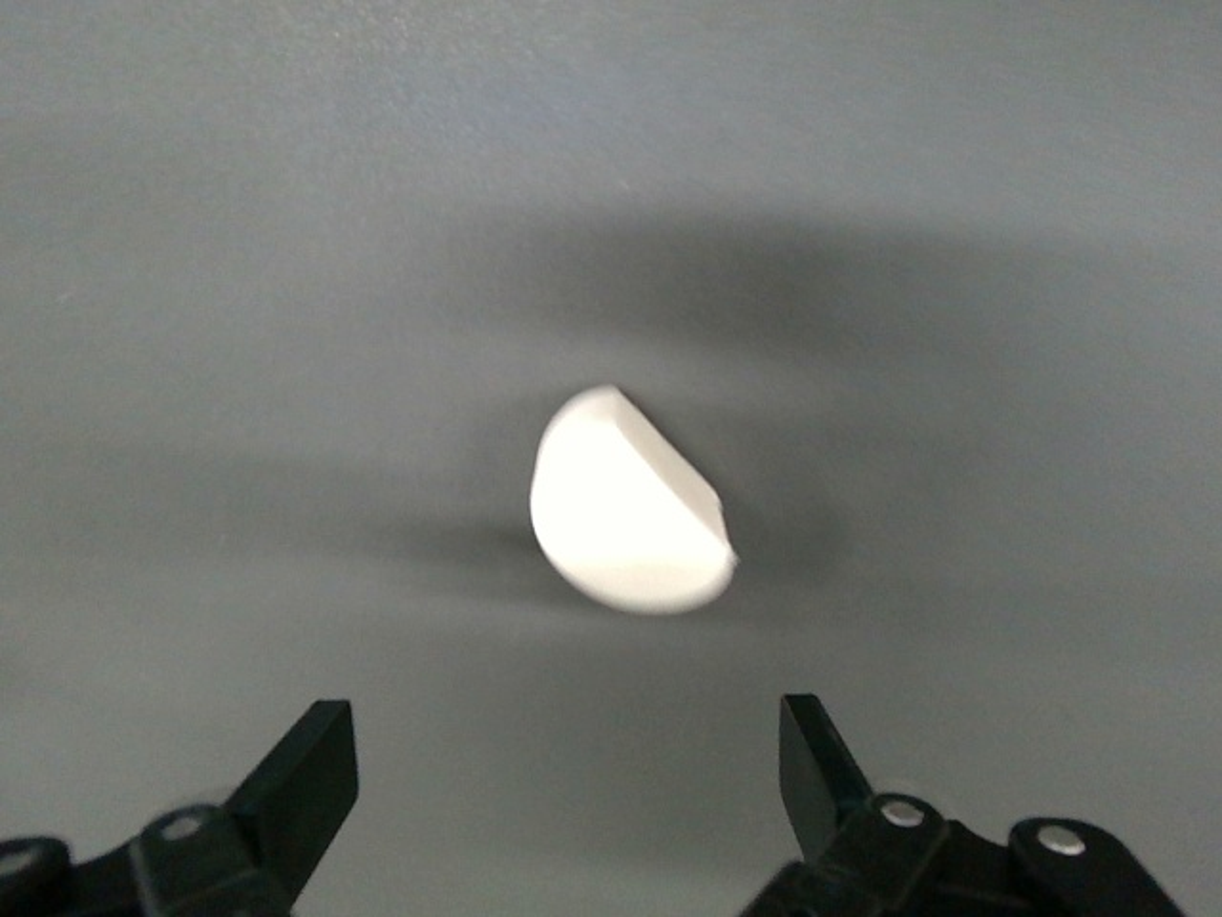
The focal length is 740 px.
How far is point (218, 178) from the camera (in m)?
0.199
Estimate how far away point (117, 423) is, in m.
0.230
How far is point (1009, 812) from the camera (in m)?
0.293
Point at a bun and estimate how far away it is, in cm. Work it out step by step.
Position in the image: (631, 507)
Edge pixels: (562, 576), (684, 460)
Span in pixels = sqrt((684 - 562)^2 + (576 - 460)^2) = 168 px
Physical span ≈ 5.0 cm
Depth = focal length * physical span / span in pixels = 740 * 5.0 / 168 = 22.0 cm
